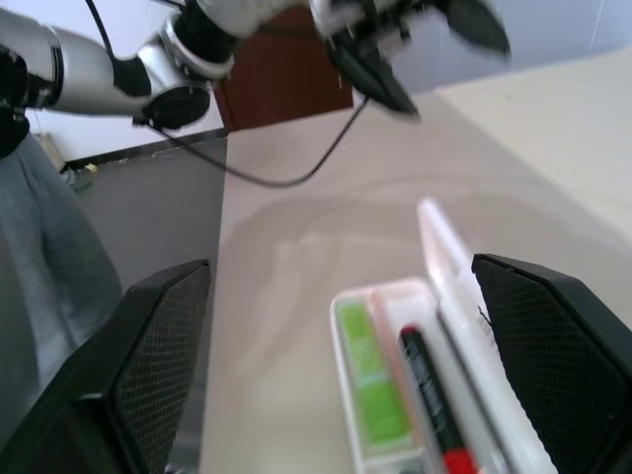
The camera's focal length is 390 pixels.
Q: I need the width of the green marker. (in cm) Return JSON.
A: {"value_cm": 2.7}
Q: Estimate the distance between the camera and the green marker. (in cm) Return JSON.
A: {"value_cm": 25.6}
